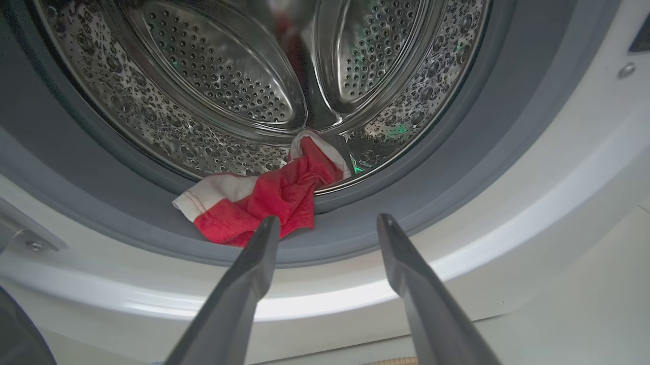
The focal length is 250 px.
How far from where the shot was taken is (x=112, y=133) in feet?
0.65

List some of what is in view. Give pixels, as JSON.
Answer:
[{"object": "grey gasket", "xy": [350, 240]}]

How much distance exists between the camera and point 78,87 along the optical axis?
18.1 cm

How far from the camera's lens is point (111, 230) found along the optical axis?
175mm

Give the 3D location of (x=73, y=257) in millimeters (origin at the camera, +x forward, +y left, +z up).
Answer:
(190, 203, -50)

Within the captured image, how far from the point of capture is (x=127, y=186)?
0.19 m

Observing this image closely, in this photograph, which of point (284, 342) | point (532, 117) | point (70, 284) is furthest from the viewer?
point (284, 342)

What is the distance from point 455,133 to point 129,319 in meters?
0.34

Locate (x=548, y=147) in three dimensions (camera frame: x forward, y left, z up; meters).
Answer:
(0.175, -0.163, 0.035)

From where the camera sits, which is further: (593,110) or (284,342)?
(284,342)

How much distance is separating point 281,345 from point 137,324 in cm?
16.5

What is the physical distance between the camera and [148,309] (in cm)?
23.2

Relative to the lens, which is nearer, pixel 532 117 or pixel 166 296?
pixel 532 117

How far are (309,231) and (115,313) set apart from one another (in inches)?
7.71

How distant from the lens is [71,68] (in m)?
0.18

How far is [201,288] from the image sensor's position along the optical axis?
0.820 feet

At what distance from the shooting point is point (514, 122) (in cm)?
13.9

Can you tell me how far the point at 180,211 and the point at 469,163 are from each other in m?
0.23
